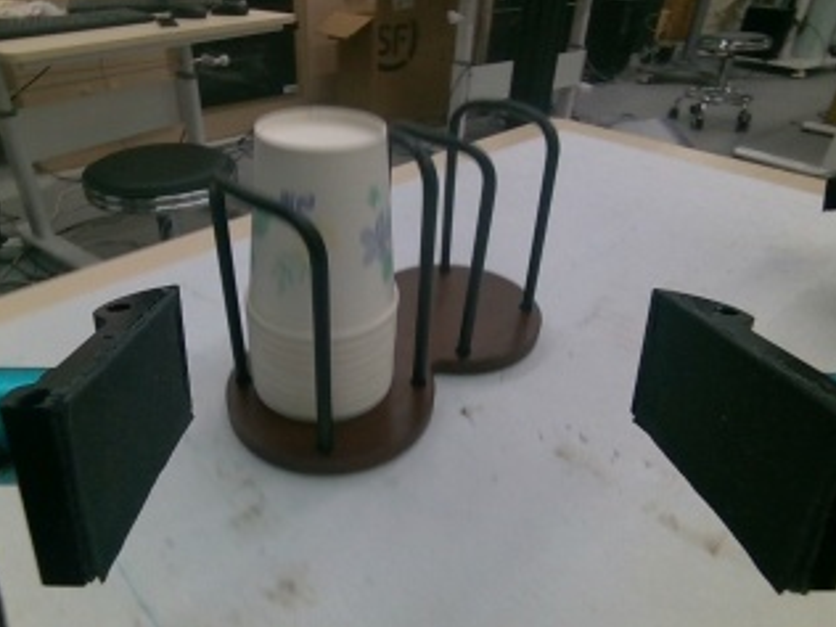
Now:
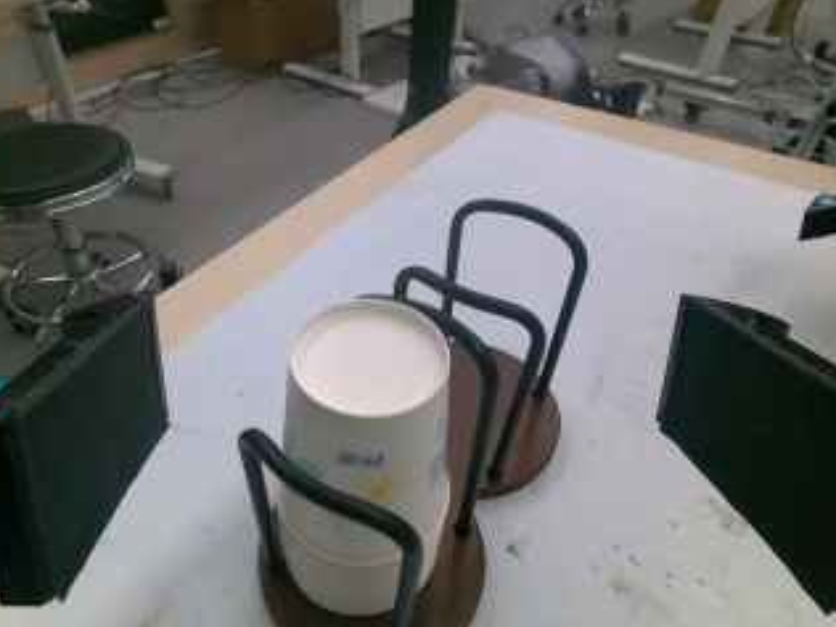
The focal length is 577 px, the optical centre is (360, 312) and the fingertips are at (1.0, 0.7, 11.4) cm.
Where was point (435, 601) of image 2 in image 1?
[374, 426]
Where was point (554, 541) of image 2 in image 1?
[507, 413]
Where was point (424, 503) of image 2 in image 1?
[357, 280]
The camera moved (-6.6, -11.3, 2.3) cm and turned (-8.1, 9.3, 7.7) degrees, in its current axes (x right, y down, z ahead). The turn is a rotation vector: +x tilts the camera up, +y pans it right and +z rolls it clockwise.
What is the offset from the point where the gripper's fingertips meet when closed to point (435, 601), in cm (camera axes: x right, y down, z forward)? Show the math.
In image 1: (374, 426)
Lens distortion: small
Without the rotation = (374, 426) rotated by (8.1, -9.3, -7.7) degrees = (290, 347)
Shift in y = 347 - 601 = -254 px
Pixels from centre = 347 - 312 = 35 px
Depth = (focal length * move down - pixels from centre * move ahead) / shift = (577 * (-11.3) - 35 * 2.3) / (-254) = (-6520.1 - 80.5) / (-254) = -6600.6 / (-254) = 26.0 cm
Right of the camera ~ 3.4 cm
Down from the camera ~ 13.2 cm
From the fingertips = (right, down, depth) - fingertips = (3.4, 13.2, 26.0) - (1.0, 0.7, 11.4) = (2.4, 12.5, 14.6) cm
Between the fingers? no
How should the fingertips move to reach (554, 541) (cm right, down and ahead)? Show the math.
In image 1: (507, 413)
Lens distortion: small
Without the rotation = (507, 413) rotated by (8.1, -9.3, -7.7) degrees = (416, 315)
Shift in y = 315 - 541 = -226 px
Pixels from centre = 315 - 312 = 3 px
Depth = (focal length * move down - pixels from centre * move ahead) / shift = (577 * (-11.3) - 3 * 2.3) / (-226) = (-6520.1 - 6.9) / (-226) = -6527 / (-226) = 28.9 cm
Right of the camera ~ 9.8 cm
Down from the camera ~ 11.6 cm
From the fingertips = (right, down, depth) - fingertips = (9.8, 11.6, 28.9) - (1.0, 0.7, 11.4) = (8.8, 10.9, 17.5) cm
Between the fingers? no
